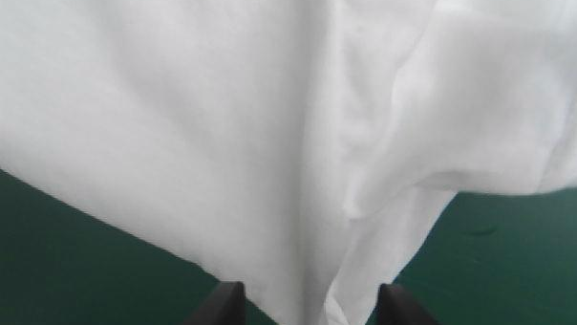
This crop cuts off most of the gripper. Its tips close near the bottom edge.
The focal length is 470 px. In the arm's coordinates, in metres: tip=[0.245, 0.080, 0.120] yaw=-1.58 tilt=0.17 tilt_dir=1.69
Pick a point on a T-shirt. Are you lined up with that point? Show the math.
T-shirt: at (192, 129)
Spot straight below the gripper: (319, 280)
Error right in the image ≈ -0.044 m
Error up in the image ≈ 0.038 m
Image right, in the arm's axes = (cos(yaw), sin(yaw)) = (cos(-1.58), sin(-1.58)) = (-0.009, -1.000)
Image up, in the arm's axes = (-sin(yaw), cos(yaw)) = (1.000, -0.009)
Move = error right × image right + error up × image up = -0.044 × (-0.009, -1.000) + 0.038 × (1.000, -0.009) = (0.038, 0.044) m
New position = tip + move = (0.245, 0.080) + (0.038, 0.044) = (0.283, 0.124) m
Length of the move = √(0.038² + 0.044²) = 0.058 m
Lined up (within 0.02 m)? 0.058 ≥ 0.02, so no
